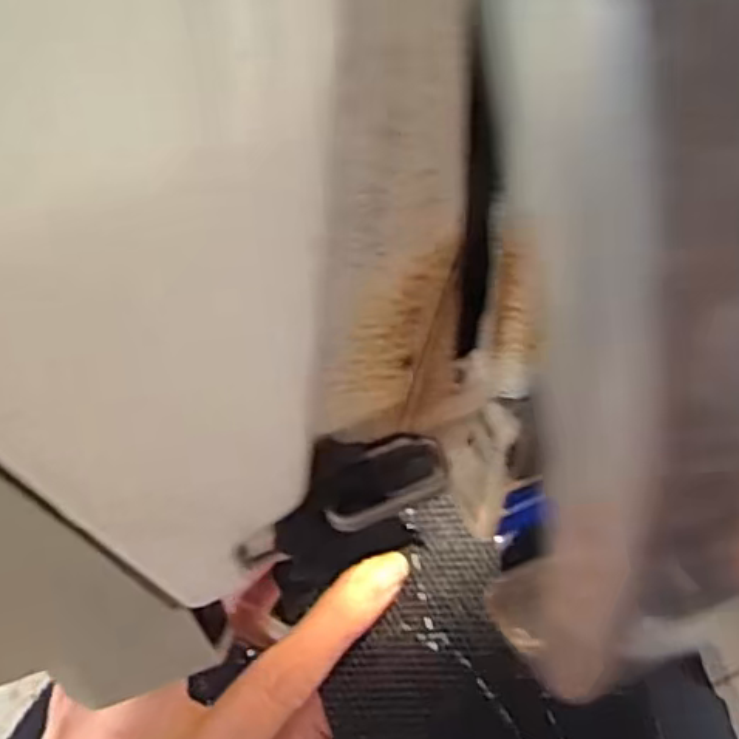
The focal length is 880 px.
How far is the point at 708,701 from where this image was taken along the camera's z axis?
1.070 ft

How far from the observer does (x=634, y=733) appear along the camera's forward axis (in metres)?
0.324

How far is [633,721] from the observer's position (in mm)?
326

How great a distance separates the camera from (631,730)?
0.325 metres

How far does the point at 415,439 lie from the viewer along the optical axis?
0.129 m

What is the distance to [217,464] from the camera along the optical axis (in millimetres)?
111

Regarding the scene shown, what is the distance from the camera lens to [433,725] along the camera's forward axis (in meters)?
0.316

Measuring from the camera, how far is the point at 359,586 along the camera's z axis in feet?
0.816

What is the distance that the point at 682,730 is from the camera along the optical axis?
1.060ft
